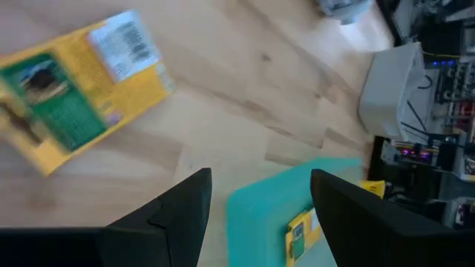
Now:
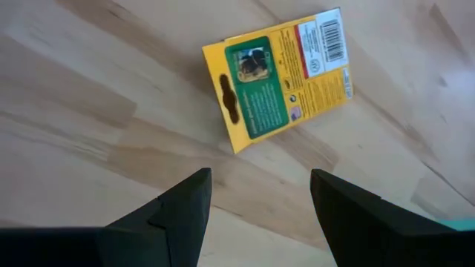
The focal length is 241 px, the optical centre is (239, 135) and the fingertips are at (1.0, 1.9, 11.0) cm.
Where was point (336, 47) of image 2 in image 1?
[141, 47]
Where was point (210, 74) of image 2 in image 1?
out of view
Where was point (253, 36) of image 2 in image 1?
[30, 54]
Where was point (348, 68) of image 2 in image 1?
[162, 64]
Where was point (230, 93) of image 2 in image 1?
[17, 117]
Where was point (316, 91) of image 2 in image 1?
[132, 92]
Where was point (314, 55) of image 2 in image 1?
[117, 60]
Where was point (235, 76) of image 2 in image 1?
[23, 98]
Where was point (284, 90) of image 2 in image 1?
[93, 99]
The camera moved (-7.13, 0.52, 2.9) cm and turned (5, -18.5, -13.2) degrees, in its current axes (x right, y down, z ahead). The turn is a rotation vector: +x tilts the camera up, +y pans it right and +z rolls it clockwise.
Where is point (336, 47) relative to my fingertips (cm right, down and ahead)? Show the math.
Match in image 1: (141, 47)
Lens distortion: small
Without the rotation = (141, 47) rotated by (-5, 18.5, 13.2) degrees = (243, 65)
Shift in x = 243 - 336 = -93 px
Pixels from centre = 243 - 239 = 4 px
Depth = (focal length × move right - pixels from centre × move ahead) / shift = (241 × (-7.13) - 4 × 2.9) / (-93) = (-1718.33 - 11.6) / (-93) = -1729.93 / (-93) = 18.6 cm
Right of the camera ≈ 7.6 cm
Down from the camera ≈ -6.9 cm
From the fingertips = (right, down, depth) - fingertips = (7.6, -6.9, 18.6) - (1.0, 1.9, 11.0) = (6.6, -8.8, 7.6) cm
If I closed now, would that point be between the fingertips? no
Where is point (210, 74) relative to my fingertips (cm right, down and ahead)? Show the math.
Match in image 1: out of view, so can't triangulate
Estimated depth ≈ 14.6 cm
Right of the camera = (x - centre x) × depth / focal length = (210 - 239) × 14.6 / 241 = -1.8 cm
Down from the camera = (y - centre y) × depth / focal length = (74 - 135) × 14.6 / 241 = -3.7 cm
From the fingertips = (right, down, depth) - fingertips = (-1.8, -3.7, 14.6) - (1.0, 1.9, 11.0) = (-2.8, -5.6, 3.6) cm
If I closed now, would that point be between the fingertips? no
